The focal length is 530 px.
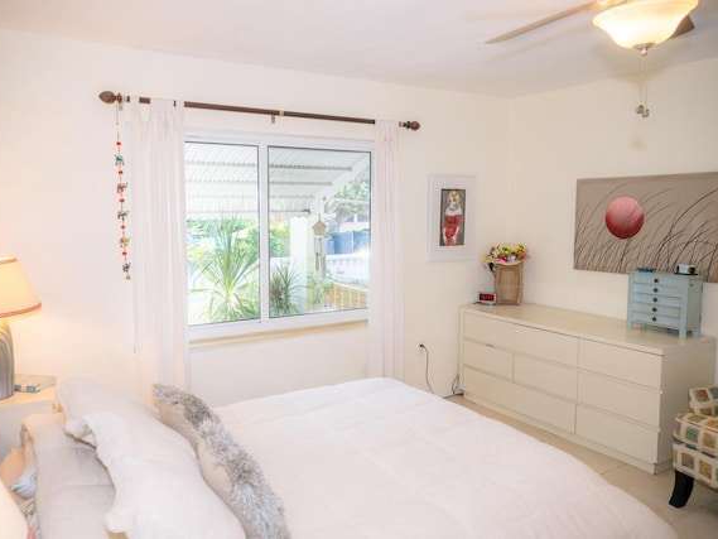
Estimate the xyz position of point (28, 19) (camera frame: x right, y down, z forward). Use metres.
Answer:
(-1.61, -1.22, 2.52)

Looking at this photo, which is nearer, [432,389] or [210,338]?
[210,338]

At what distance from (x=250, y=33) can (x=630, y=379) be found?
9.81ft

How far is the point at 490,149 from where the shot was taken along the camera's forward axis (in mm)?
4525

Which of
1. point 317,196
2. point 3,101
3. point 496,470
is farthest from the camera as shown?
point 317,196

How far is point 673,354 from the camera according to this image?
10.4ft

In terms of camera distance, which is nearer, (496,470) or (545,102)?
(496,470)

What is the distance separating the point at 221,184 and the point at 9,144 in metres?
1.18

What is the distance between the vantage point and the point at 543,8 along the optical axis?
246 cm

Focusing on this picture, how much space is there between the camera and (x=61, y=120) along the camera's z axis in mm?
2842

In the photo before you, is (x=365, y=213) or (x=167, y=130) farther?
(x=365, y=213)

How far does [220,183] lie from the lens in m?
3.44

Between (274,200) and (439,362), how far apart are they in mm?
1945

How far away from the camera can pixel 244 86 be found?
3.35 metres

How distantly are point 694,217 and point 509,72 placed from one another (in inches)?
60.4

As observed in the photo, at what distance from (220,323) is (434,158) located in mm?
2097

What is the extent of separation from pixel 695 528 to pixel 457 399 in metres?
1.98

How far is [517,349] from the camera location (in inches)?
156

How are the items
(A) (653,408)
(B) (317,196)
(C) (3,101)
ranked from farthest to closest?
(B) (317,196), (A) (653,408), (C) (3,101)

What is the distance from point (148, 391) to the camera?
311 cm

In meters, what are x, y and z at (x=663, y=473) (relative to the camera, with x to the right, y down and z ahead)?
(1.84, 1.24, 3.26)

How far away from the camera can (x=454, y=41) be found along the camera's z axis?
9.63ft

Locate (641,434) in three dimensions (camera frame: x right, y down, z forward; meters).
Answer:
(1.71, 1.00, 3.25)
